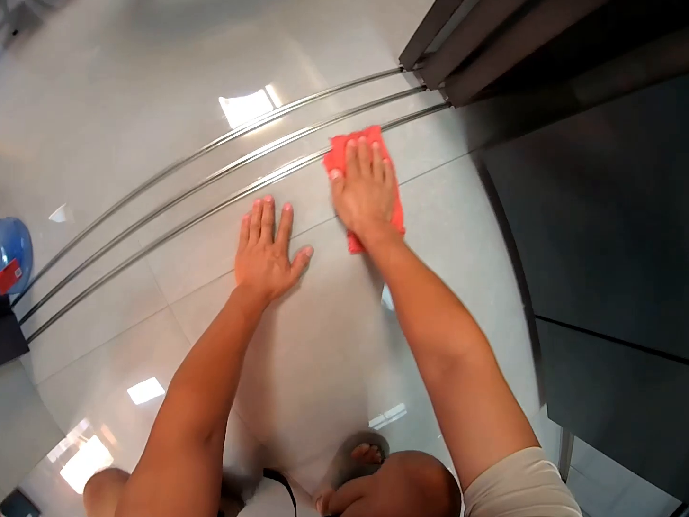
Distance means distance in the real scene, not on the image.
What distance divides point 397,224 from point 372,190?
78mm

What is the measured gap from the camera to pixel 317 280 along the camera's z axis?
20.40 inches

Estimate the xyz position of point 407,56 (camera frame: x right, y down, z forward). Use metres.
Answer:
(0.134, -0.403, 0.473)

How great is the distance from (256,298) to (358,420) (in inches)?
13.18

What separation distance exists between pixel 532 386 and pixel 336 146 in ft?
2.506

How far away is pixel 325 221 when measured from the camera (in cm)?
51.8

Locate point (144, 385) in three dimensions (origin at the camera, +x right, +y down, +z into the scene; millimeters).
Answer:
(-430, 281, 476)

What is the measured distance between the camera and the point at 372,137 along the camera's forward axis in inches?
20.15

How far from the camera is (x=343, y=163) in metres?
0.502

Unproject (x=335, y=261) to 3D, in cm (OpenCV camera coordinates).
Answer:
(-1.6, 0.5, 52.4)

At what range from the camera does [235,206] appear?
19.16 inches

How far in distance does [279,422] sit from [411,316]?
0.369m

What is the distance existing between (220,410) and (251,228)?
0.303 m

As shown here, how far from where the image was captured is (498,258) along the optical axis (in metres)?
0.564

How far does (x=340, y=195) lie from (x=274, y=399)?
1.304 ft

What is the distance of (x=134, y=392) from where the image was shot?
1.541ft

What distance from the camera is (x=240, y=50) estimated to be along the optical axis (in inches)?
43.36

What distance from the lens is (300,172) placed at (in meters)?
0.501
